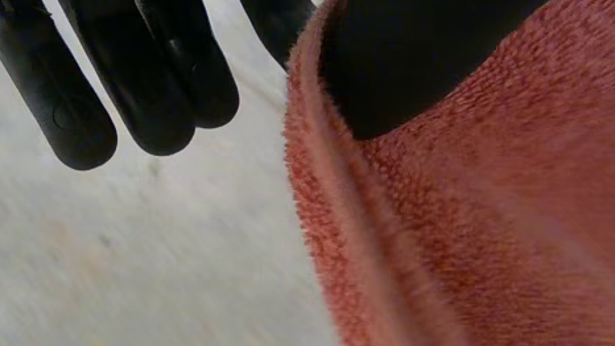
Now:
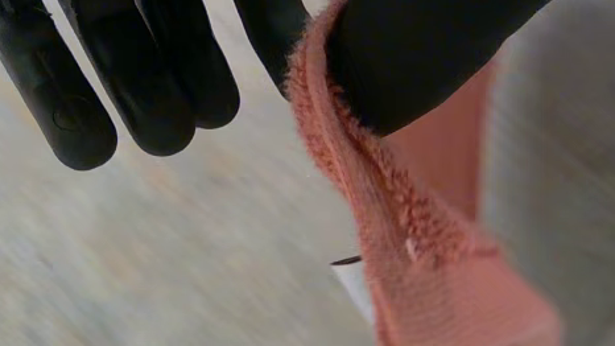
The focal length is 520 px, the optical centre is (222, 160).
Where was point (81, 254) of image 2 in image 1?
out of view
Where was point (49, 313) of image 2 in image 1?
out of view
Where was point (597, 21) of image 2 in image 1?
out of view
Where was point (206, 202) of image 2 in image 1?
out of view
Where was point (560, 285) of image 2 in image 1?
out of view
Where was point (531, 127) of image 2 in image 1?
out of view
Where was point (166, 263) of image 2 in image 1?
out of view
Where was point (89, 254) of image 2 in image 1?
out of view
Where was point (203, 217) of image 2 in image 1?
out of view
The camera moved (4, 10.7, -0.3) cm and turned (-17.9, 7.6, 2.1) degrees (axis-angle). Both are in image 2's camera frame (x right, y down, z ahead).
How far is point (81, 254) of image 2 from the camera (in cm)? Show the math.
Match in image 1: out of view, so can't triangulate
Estimated depth: about 52.6 cm
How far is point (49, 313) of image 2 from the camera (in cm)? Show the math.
Match in image 1: out of view, so can't triangulate
Estimated depth: about 51.9 cm
